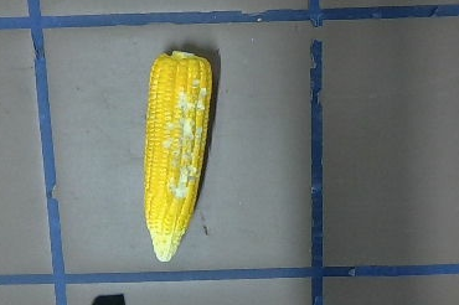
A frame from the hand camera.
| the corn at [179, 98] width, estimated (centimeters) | 4.7 |
